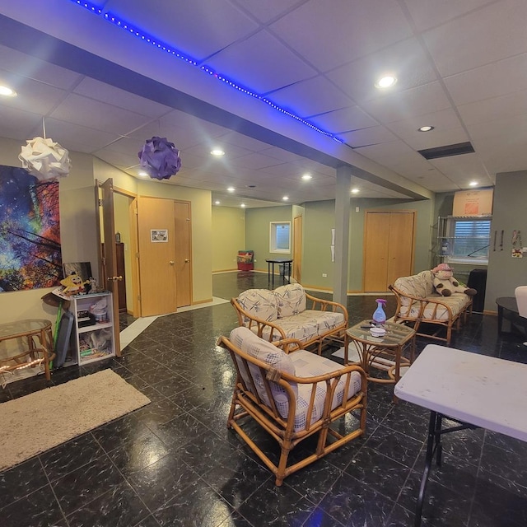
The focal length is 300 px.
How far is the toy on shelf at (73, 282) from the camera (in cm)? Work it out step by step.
Endpoints: (60, 283), (90, 283)
Actual span ≈ 34.9 cm
Apparent span = 90 - 60 = 30 px
Distance from the camera = focal length · actual span / apparent span = 300 · 34.9 / 30 = 349.0 cm
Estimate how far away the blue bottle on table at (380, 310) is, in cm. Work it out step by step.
Endpoints: (379, 298), (379, 324)
Actual span ≈ 26.4 cm
Apparent span = 324 - 298 = 26 px
Distance from the camera = focal length · actual span / apparent span = 300 · 26.4 / 26 = 304.6 cm
